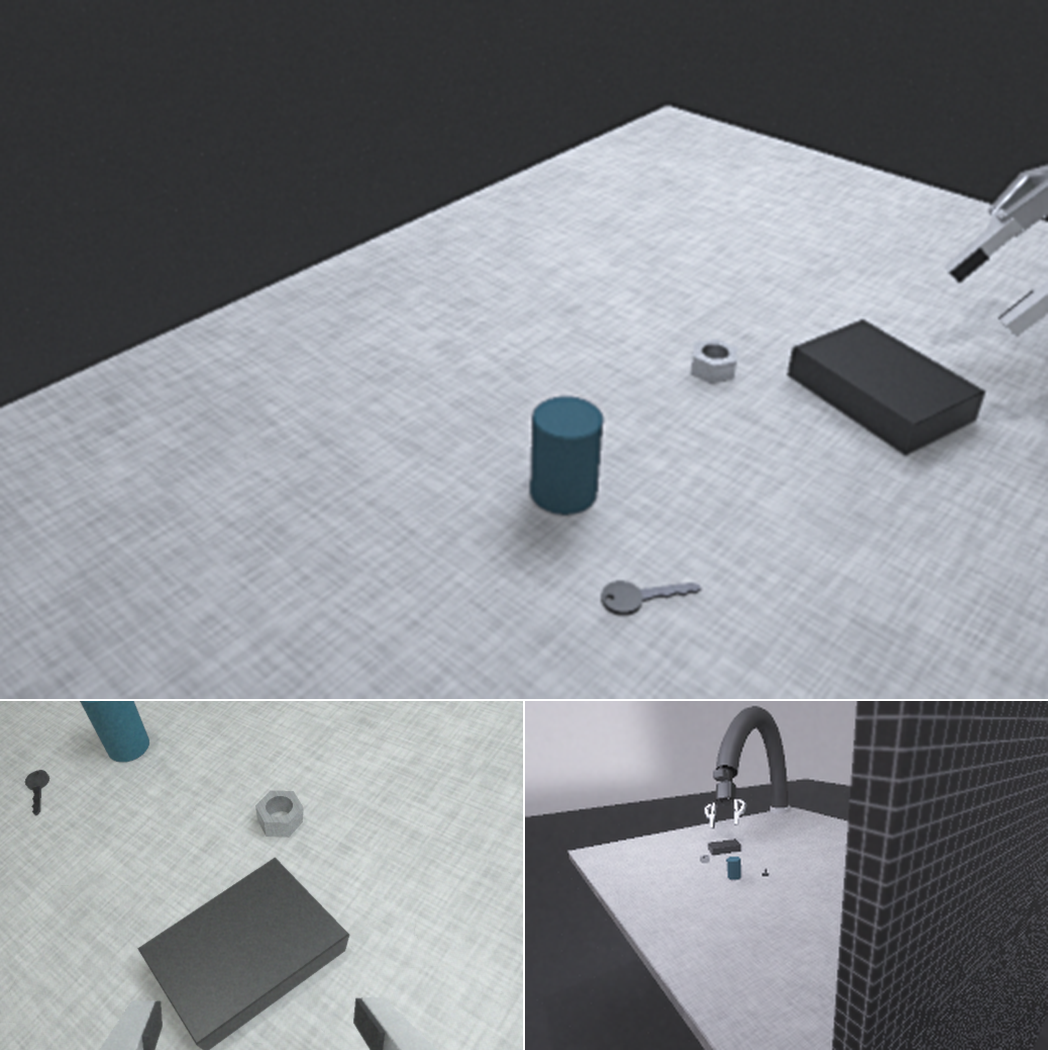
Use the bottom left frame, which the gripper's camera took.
Operator: Is the nut at (276, 806) found on the right side of the jaws from the camera's view?
Robot: yes
Operator: To point my fingers straight at the nut at (276, 806), up or down in my image?
Robot: up
Operator: Project the fingertip-to-cylinder at (116, 722) vector onto the approach axis: how long is it? I need it in cm. A rough figure will do.
Robot: around 18 cm
Operator: Gripper needs to face the key at (36, 785). What's the shift across and up/down? I need it in cm. A rough figure will do.
Robot: left by 16 cm / up by 9 cm
Operator: if the hand moves 30 cm straight ahead, does it still fall short of the nut at (276, 806)
Robot: no
Operator: Shift needed to aim at the cylinder at (116, 722), excluding any forward motion? I need it in cm. A rough figure will do.
Robot: left by 9 cm / up by 13 cm
Operator: Measured only along the gripper's pointing direction, how far away from the fingertips is the box at (242, 952)? I need it in cm. A rough figure will do.
Robot: around 6 cm
Operator: Does the TCP fall short of the key at (36, 785) after 8 cm along its heading?
Robot: yes
